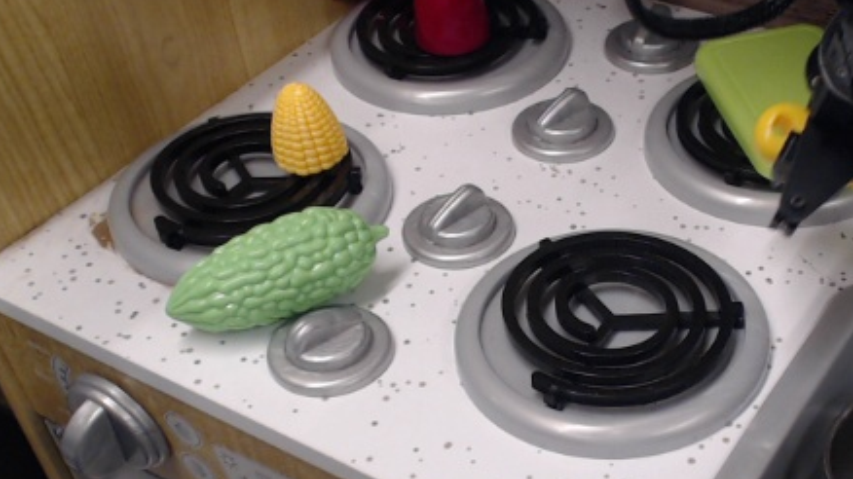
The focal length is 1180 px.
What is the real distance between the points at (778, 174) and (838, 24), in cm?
8.0
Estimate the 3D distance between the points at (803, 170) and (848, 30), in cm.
6.2
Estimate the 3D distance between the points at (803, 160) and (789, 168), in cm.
1.5
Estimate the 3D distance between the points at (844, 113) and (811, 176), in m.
0.03
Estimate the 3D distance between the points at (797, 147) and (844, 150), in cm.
2.2
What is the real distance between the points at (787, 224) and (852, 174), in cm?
3.2
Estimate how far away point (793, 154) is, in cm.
46.0
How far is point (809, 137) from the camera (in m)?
0.45
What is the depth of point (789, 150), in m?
0.46
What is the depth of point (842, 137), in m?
0.45
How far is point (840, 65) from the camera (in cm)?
40.3
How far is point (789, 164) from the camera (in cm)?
46.0
